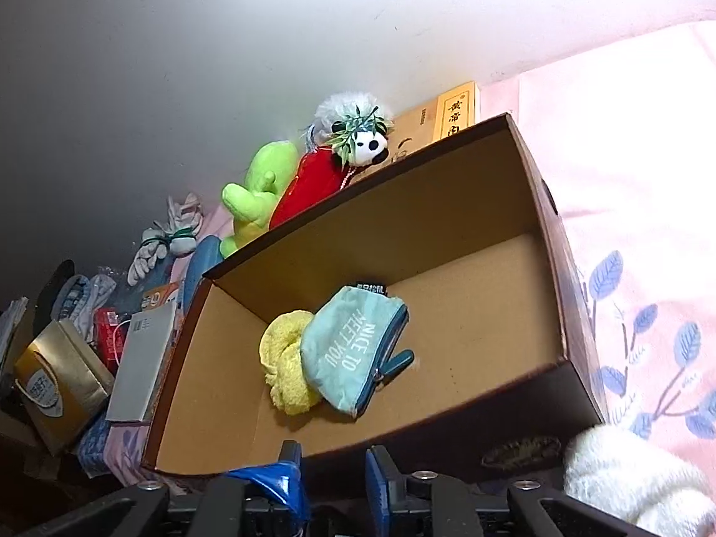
1. How must the pouch at [353, 346] translate in the camera frame (left/right, up/down, forward/back) to arrive where the cloth at [282, 368] is? Report lengths in inches.
Left: 2.4 inches / down: 0.8 inches / forward: 0.2 inches
2. With fingers that open to 6 inches, is the pouch too wide for the gripper to close around it?
No
